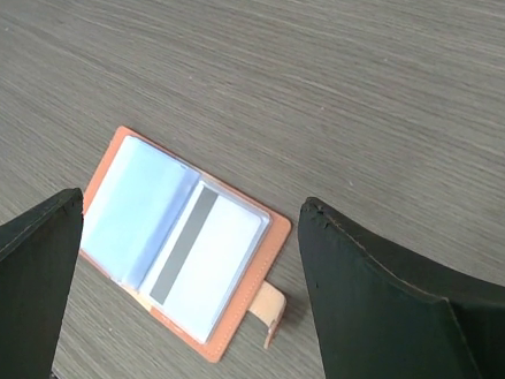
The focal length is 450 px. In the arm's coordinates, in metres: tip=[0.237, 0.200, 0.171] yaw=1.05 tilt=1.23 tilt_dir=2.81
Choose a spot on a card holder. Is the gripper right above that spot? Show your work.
Card holder: at (190, 245)
Spot straight below the gripper: (307, 248)
Gap right in the picture ≈ -0.077 m
Gap up in the picture ≈ 0.004 m
Picture right, in the arm's axes = (cos(yaw), sin(yaw)) = (cos(1.05), sin(1.05)) = (0.498, 0.867)
Picture up, in the arm's axes = (-sin(yaw), cos(yaw)) = (-0.867, 0.498)
Move = gap right × picture right + gap up × picture up = -0.077 × (0.498, 0.867) + 0.004 × (-0.867, 0.498) = (-0.042, -0.065) m
Target = tip + move = (0.237, 0.200) + (-0.042, -0.065) = (0.195, 0.135) m
Distance to move = √((-0.042)² + (-0.065)²) = 0.077 m
Lined up (within 0.02 m)? 0.077 ≥ 0.02, so no
